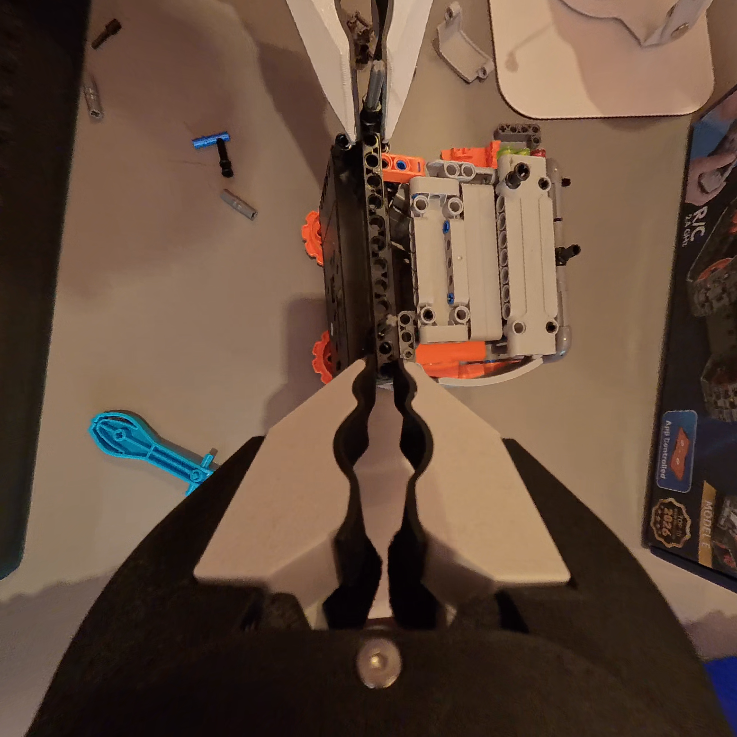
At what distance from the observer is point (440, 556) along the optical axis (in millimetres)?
65

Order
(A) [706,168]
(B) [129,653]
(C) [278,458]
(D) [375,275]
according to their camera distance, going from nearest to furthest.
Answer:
(B) [129,653], (C) [278,458], (D) [375,275], (A) [706,168]

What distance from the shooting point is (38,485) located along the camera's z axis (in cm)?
24.0

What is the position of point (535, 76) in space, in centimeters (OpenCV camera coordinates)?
(12.3, -21.0, 29.2)

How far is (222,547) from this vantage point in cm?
6.6

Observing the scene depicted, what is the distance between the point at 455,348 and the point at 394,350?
3.5 cm

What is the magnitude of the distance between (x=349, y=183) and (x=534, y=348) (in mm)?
109

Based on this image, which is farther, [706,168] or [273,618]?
[706,168]

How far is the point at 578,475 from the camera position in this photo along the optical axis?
0.845 ft

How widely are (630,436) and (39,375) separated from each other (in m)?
0.40

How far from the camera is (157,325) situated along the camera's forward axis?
0.26 meters

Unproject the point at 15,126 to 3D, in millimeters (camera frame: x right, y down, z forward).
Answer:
(-208, -141, 249)

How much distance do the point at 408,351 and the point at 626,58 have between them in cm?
31.5

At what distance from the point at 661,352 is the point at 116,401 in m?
0.38

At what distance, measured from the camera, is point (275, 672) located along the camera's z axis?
0.05 metres

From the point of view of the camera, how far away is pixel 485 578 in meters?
0.06

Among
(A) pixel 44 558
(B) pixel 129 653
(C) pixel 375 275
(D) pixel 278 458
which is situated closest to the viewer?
(B) pixel 129 653

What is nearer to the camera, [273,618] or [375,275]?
[273,618]

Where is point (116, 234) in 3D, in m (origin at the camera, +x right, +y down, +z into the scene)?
(-0.163, -0.085, 0.264)

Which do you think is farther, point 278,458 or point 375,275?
point 375,275

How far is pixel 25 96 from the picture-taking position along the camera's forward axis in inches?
9.94

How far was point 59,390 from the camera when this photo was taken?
24.8 centimetres

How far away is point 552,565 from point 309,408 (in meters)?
0.07
